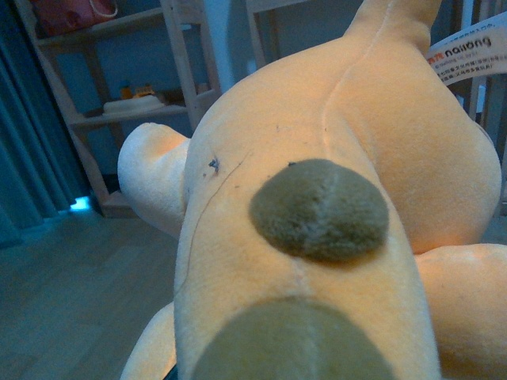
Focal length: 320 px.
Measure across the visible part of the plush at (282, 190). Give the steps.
True span ≈ 13.3 cm
Endpoints: (125, 193), (499, 188)
Span in the image = √((499 − 125)² + (193 − 188)²) = 374 px
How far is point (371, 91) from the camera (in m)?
0.093
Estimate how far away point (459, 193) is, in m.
0.094
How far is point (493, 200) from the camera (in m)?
0.098
